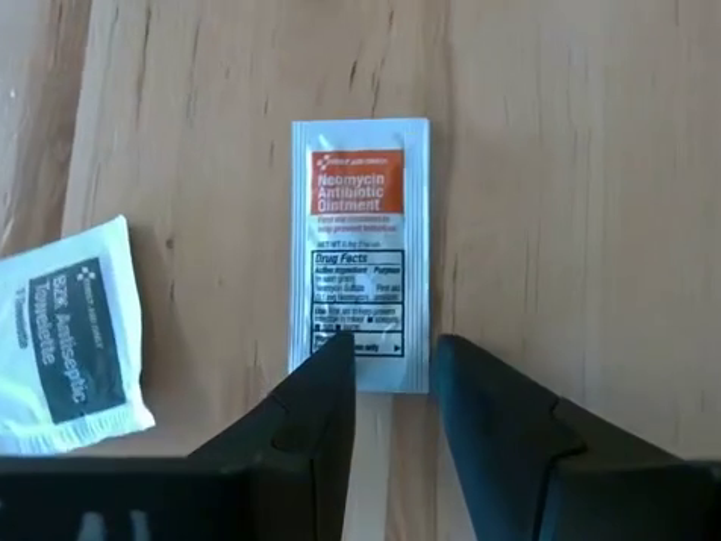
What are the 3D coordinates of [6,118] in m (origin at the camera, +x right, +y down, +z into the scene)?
(-0.098, -0.042, 0.134)

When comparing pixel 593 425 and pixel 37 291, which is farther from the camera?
pixel 37 291

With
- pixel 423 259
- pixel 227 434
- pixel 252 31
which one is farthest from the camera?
pixel 252 31

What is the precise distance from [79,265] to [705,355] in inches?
5.76

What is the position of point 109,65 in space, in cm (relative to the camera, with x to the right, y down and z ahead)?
(-6.8, -5.5, 13.2)

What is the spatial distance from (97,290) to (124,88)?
0.055m

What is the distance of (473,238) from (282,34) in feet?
0.238

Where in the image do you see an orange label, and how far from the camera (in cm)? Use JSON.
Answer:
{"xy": [358, 182], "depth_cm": 11.2}

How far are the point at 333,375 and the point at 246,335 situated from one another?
4.5 centimetres

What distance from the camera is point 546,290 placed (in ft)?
0.365

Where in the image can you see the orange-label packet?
(361,340)

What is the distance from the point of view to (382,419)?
0.363 ft

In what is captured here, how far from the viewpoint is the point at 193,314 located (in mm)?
124

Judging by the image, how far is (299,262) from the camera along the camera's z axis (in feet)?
0.371

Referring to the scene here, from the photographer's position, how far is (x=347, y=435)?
88mm

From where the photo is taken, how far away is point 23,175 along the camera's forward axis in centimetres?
13.3

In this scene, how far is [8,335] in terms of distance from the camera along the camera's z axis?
0.121 metres

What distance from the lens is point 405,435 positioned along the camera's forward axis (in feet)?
0.362

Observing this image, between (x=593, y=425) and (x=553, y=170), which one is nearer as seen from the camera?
(x=593, y=425)
